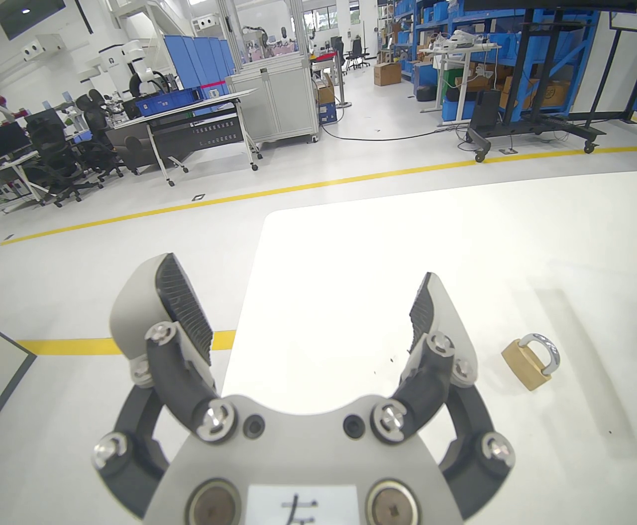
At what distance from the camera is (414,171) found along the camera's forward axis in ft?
6.564

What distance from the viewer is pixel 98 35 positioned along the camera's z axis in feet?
14.172

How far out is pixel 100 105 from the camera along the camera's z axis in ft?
9.329

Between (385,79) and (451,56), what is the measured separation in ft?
9.396

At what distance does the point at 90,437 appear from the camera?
910mm

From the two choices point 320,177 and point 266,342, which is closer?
point 266,342

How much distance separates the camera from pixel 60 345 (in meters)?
1.293

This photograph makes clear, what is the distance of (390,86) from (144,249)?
5299mm

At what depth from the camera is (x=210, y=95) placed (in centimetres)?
234.9

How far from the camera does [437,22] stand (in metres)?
3.028

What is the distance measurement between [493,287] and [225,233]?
67.89 inches

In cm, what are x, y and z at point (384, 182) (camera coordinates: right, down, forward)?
(63.0, -66.7, 195.4)

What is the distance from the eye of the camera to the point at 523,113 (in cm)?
215.9

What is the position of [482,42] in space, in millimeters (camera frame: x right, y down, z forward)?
(1720, -2189, 2123)

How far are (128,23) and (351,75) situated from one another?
5.316 meters

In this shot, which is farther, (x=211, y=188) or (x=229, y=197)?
(x=211, y=188)

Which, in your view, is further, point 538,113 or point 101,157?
point 101,157

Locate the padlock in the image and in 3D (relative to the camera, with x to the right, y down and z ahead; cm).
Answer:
(530, 363), at (21.7, 9.9, 21.9)
